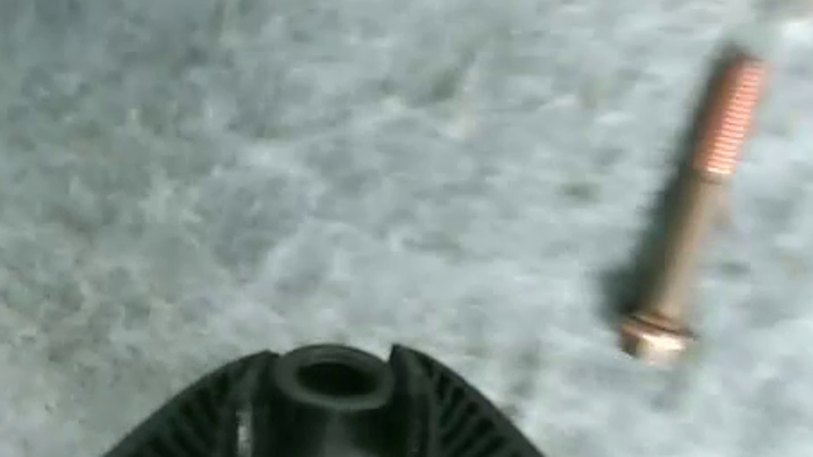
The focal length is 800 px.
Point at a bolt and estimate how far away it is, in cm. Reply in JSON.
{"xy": [654, 334], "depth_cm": 19.2}
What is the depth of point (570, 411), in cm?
21.2
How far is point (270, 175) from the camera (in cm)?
20.5
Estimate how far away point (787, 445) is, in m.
0.209
